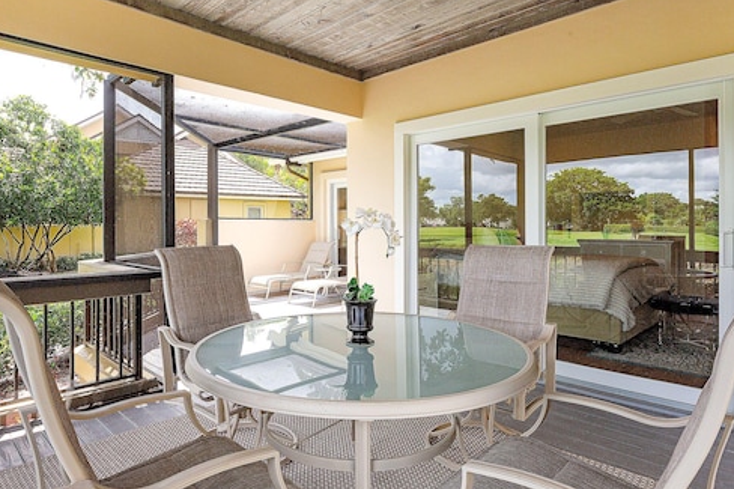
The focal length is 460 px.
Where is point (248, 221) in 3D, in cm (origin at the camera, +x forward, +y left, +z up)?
(871, 226, 43)

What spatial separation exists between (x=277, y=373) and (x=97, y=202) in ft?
13.4

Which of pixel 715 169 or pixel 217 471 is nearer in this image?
pixel 217 471

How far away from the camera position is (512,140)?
12.7 feet

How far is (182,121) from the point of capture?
5817mm

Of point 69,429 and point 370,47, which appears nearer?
point 69,429

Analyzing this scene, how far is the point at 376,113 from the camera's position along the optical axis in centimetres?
475

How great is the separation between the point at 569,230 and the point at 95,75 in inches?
181

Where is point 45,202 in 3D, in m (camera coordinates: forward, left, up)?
(4.41, 3.19, 0.42)

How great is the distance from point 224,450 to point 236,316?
1287 mm

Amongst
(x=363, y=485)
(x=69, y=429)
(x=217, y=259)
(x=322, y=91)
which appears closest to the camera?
(x=69, y=429)

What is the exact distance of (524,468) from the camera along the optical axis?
4.75 feet

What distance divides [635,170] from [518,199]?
2.74 ft

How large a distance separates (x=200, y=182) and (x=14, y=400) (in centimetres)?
660

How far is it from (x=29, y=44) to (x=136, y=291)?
64.3 inches

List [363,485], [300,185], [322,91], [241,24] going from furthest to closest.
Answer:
[300,185] → [322,91] → [241,24] → [363,485]

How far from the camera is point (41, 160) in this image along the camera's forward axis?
4.48 m

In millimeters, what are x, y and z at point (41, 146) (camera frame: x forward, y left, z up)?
(4498, 3303, 993)

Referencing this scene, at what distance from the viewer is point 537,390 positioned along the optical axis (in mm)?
3526

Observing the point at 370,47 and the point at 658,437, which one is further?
the point at 370,47

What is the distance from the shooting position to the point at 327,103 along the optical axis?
176 inches

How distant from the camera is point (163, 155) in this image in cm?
327

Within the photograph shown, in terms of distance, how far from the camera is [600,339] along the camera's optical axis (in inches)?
142
